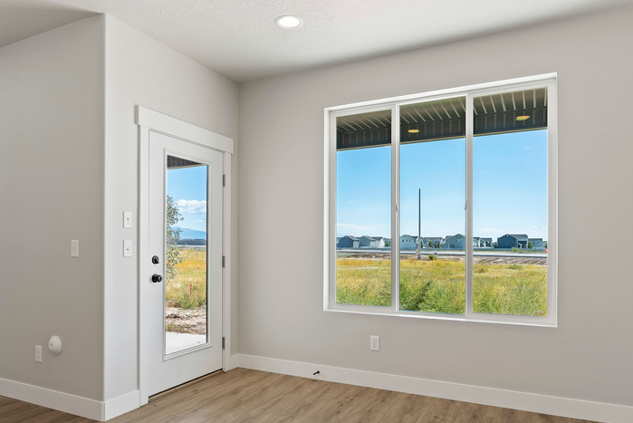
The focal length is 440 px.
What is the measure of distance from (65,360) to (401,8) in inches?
136

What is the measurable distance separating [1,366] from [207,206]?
2140 mm

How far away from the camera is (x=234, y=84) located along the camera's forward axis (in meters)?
4.59

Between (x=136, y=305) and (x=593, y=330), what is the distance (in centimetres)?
331

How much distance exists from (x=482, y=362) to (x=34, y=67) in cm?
416

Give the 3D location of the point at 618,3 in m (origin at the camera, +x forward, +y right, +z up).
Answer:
(3.12, 2.01, 1.38)

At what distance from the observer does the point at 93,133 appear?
10.4ft

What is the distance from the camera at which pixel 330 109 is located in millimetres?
4165

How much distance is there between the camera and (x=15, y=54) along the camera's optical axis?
3.63 m

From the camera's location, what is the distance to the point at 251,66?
164 inches

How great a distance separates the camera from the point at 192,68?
4005mm

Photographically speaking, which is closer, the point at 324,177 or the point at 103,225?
the point at 103,225

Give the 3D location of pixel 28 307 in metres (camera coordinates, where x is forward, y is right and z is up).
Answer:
(3.36, -2.25, -0.75)

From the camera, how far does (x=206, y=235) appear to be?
13.4ft

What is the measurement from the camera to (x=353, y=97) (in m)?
4.05

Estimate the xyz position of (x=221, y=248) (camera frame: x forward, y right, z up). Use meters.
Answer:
(4.24, -0.92, -0.37)

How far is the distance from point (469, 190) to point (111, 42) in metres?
2.91

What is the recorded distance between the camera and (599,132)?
3180 mm

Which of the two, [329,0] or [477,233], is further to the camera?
[477,233]

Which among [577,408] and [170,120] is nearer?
[577,408]

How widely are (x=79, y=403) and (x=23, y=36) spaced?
2.85m
